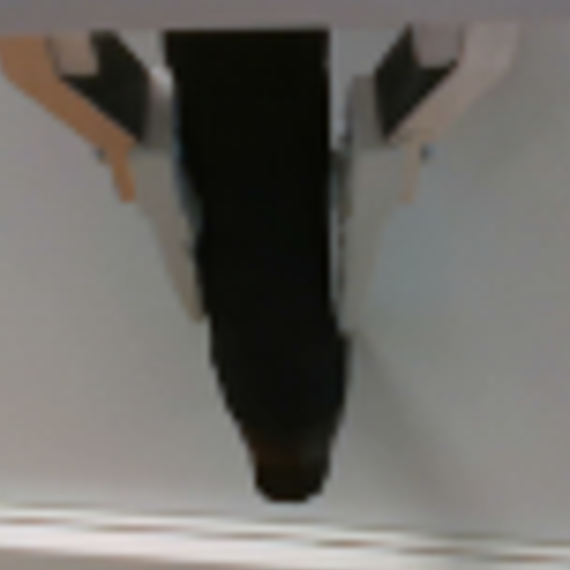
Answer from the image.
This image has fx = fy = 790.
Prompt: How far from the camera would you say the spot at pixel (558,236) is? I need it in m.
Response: 0.246

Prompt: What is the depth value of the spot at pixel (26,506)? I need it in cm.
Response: 35.3

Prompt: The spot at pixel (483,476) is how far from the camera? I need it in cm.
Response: 30.4

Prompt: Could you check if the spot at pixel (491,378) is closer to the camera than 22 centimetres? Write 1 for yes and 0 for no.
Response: 0

